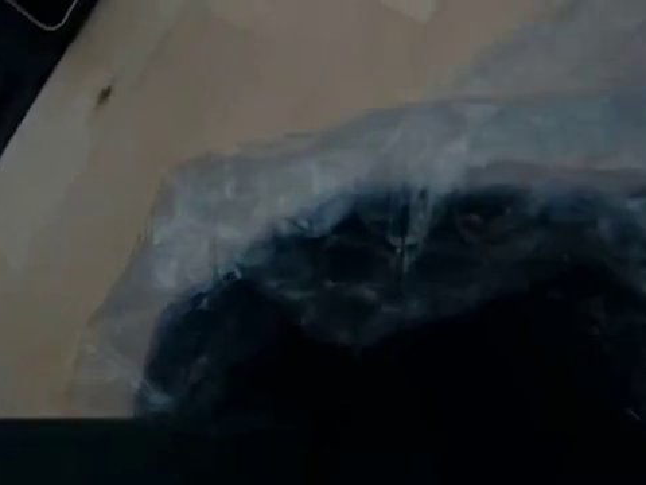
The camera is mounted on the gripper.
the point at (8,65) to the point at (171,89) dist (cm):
6.8
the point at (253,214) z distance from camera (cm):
16.7
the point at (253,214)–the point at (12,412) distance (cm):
12.2
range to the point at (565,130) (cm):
16.2
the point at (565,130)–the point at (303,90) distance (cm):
10.0
